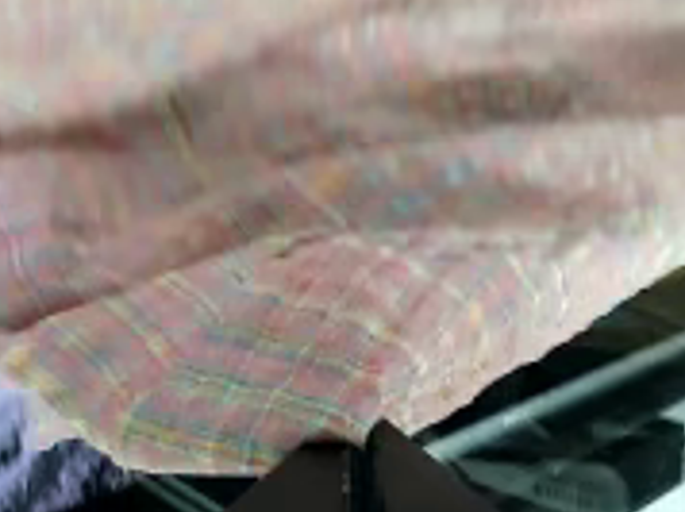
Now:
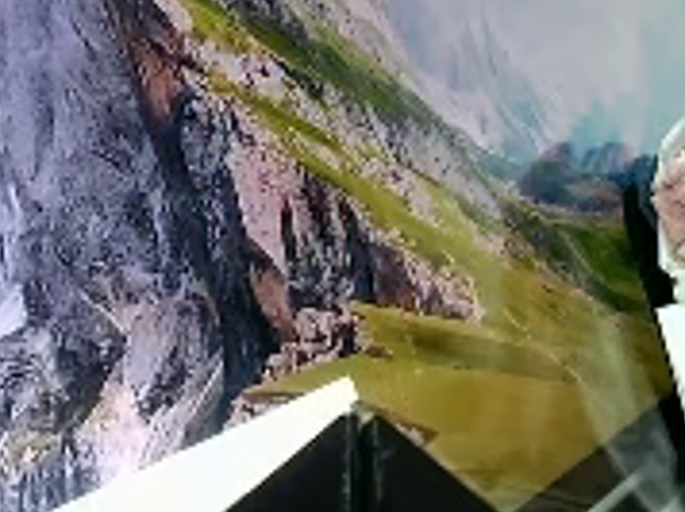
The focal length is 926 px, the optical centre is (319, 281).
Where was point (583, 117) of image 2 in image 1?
out of view
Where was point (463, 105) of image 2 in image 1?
out of view
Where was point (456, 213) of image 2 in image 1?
out of view
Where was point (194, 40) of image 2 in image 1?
out of view
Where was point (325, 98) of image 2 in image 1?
out of view
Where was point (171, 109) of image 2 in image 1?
out of view
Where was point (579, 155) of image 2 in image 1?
out of view
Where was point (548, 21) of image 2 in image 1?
out of view
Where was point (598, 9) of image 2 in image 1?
out of view
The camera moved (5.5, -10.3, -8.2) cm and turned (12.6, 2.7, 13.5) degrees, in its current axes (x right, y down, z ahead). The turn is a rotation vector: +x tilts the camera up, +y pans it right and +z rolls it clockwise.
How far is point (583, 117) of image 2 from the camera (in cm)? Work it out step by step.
In image 1: out of view, so can't triangulate
Depth ≈ 80.0 cm
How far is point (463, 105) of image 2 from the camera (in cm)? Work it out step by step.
In image 1: out of view, so can't triangulate
Depth ≈ 69.4 cm
